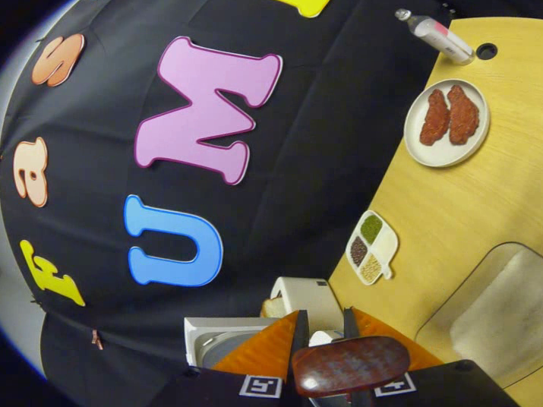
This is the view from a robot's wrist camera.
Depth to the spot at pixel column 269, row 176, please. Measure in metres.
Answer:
Approximately 0.605 meters.
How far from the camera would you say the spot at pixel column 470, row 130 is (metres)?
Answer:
Approximately 0.288 meters.
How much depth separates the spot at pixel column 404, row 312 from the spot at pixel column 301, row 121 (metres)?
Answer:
Approximately 0.175 meters.
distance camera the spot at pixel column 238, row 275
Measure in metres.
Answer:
Approximately 0.712 meters.
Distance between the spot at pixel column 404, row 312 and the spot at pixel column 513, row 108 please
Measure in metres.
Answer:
Approximately 0.471 meters.
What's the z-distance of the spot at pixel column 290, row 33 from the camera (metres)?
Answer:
Approximately 0.450 meters.
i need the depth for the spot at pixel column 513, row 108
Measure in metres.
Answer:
Approximately 0.208 meters.
